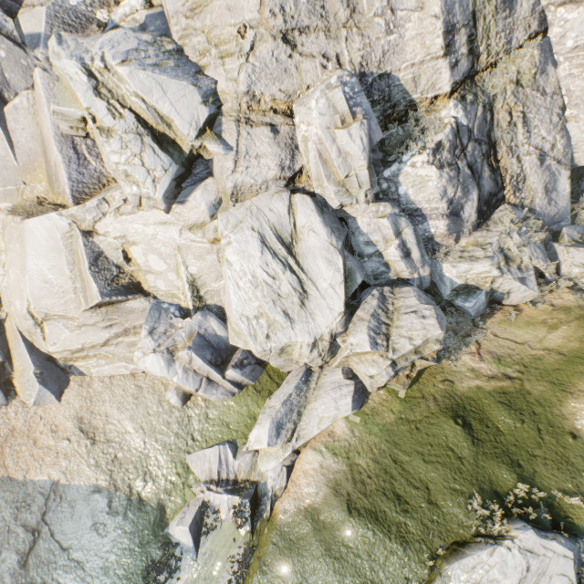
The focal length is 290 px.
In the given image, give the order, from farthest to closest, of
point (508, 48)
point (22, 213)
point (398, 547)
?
point (22, 213) > point (508, 48) > point (398, 547)

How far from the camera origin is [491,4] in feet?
32.2

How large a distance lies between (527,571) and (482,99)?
14172 mm

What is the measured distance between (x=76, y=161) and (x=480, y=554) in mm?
18081

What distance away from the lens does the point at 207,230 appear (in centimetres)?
1154

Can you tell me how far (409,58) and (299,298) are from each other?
8859 mm

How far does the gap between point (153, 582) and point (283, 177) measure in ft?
49.1

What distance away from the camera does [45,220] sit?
1166 centimetres

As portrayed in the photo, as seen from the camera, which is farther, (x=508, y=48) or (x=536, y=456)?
(x=508, y=48)

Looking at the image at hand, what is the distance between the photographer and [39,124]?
11.2 metres

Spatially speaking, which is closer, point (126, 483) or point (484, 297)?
point (484, 297)

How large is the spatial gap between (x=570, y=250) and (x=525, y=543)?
32.4 feet

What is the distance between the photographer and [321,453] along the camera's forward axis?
10.3 m

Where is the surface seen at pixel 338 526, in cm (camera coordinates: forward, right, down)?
(902, 145, 723)

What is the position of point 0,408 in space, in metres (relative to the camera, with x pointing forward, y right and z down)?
(12.81, -12.79, 5.10)

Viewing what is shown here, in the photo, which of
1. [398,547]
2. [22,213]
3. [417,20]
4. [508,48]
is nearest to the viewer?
[398,547]

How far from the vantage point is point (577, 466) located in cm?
806

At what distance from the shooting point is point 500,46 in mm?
10180

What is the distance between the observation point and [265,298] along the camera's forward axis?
10609 mm

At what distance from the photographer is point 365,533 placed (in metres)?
8.57

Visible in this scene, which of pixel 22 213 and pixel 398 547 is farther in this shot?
pixel 22 213

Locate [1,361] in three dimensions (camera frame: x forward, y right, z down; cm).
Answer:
(1305, -1299, 312)

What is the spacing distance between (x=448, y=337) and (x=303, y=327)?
18.1 ft
